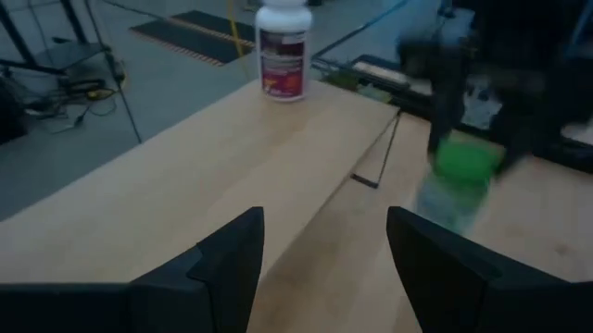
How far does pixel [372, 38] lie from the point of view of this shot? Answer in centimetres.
327.8 centimetres
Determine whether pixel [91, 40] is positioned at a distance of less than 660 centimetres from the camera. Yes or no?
yes
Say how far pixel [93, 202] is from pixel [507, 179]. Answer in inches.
23.4 inches
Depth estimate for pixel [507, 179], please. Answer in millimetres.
514 millimetres
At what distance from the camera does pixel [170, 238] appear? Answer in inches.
8.8 inches
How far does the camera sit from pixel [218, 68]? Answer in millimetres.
2561 millimetres
